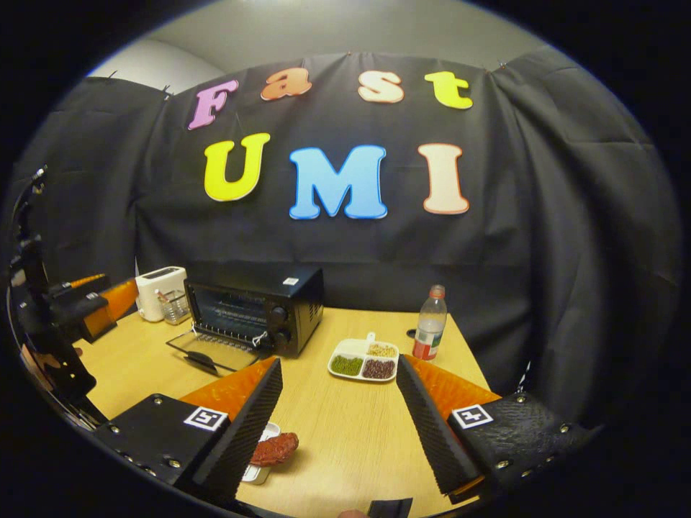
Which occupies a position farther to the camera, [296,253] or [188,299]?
[296,253]

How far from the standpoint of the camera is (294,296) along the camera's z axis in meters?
0.479

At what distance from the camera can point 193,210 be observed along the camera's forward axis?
841 millimetres

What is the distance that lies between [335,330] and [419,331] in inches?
11.11

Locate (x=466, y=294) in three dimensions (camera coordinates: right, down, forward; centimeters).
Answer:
(42.9, 14.1, 73.5)

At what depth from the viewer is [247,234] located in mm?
829

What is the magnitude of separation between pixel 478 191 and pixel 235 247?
3.090 feet

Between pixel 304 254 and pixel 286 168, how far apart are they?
365mm

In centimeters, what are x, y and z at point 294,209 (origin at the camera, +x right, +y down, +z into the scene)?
(-18.1, -19.9, 78.9)

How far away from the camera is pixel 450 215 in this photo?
71.1cm

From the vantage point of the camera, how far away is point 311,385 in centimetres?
40.6

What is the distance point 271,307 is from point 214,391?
0.407 m

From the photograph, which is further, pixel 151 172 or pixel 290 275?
pixel 151 172

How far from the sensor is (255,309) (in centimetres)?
65.4

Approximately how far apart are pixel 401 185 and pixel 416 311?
495mm

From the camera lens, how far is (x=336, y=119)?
71.2 centimetres

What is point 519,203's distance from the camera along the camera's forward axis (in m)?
0.646

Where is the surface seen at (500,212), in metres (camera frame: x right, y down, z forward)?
(0.548, -0.187, 0.670)

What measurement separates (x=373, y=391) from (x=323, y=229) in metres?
0.588

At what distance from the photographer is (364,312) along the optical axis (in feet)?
2.533

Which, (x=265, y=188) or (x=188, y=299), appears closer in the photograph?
(x=188, y=299)
